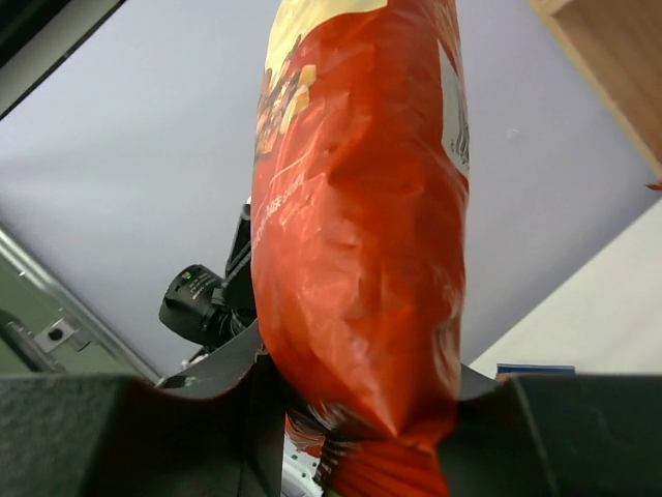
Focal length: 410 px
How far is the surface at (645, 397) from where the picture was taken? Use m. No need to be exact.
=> 0.03
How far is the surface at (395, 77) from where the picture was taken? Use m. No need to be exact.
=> 0.08
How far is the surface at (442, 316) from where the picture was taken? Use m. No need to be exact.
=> 0.07
